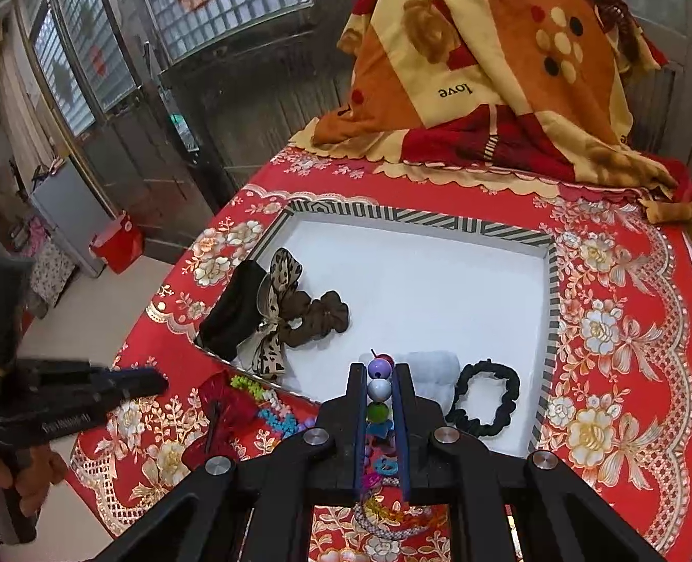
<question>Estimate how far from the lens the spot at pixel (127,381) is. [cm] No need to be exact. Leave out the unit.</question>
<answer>18</answer>
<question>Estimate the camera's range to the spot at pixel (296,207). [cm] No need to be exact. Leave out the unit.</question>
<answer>42</answer>
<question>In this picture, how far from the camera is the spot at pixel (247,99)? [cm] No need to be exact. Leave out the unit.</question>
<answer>87</answer>
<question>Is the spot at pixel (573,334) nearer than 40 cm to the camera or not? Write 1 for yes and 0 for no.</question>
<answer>1</answer>
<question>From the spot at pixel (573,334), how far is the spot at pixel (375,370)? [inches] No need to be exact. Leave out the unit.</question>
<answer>9</answer>
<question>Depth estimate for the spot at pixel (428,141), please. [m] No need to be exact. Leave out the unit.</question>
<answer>0.45</answer>
